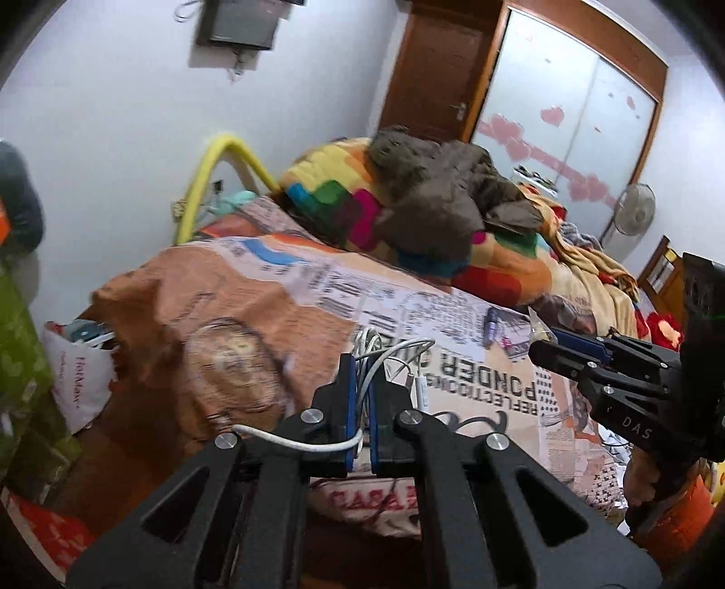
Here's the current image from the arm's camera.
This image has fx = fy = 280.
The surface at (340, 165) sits 30.6 inches from the camera.
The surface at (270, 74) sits 41.5 inches from the camera.
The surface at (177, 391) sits 11.2 inches from the camera.
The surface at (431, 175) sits 22.3 inches from the camera.
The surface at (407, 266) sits 26.5 inches from the camera.
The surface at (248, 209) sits 25.3 inches from the camera.
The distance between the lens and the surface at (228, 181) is 48.6 inches.
